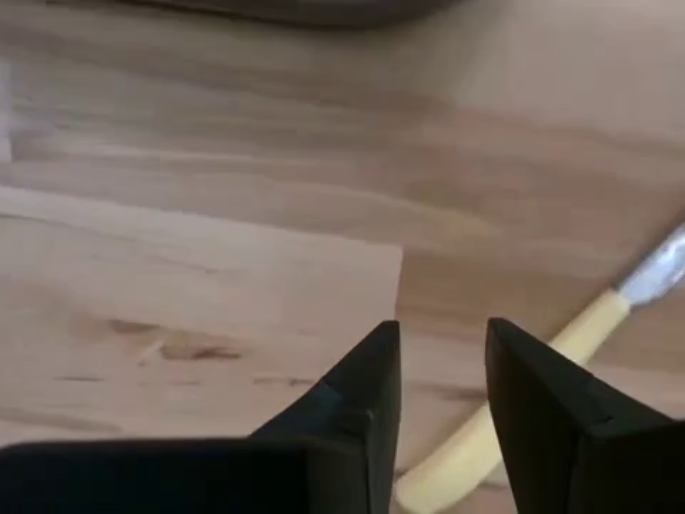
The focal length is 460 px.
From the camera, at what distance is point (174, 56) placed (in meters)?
0.17

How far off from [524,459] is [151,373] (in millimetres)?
156

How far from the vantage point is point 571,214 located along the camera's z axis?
0.509ft

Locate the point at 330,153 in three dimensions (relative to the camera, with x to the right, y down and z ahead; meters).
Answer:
(-0.004, -0.036, 0.164)

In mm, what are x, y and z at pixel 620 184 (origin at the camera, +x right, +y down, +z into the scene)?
(97, -25, 151)

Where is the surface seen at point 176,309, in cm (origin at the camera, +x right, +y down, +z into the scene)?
(-6.2, 2.0, 18.3)

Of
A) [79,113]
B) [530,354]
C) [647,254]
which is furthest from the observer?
[79,113]

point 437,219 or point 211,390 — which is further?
point 211,390

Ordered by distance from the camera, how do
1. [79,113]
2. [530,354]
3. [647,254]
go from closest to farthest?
[530,354]
[647,254]
[79,113]

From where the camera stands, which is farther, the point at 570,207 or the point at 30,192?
the point at 30,192

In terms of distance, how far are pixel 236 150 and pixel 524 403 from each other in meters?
0.13

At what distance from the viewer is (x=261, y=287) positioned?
177 millimetres

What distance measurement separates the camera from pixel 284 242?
172 mm

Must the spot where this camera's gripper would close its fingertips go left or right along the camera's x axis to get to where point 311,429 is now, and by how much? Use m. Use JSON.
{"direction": "left", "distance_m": 0.027}

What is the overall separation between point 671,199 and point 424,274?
0.09 metres

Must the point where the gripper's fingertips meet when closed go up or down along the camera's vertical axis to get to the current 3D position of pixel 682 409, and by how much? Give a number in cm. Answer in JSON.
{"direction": "down", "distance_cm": 3.9}

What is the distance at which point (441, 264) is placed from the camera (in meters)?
0.17

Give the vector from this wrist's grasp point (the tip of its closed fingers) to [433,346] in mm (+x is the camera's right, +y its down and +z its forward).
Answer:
(11, 15, 64)

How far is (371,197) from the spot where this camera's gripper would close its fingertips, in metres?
0.07

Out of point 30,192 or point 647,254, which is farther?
point 30,192

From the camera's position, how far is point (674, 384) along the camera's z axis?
16.0 cm

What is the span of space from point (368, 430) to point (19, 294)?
183 mm

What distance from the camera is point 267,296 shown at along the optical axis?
177 millimetres

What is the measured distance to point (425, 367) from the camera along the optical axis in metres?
0.17

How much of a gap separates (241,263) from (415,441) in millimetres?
96

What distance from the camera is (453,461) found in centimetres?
17.0

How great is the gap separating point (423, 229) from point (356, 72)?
58 millimetres
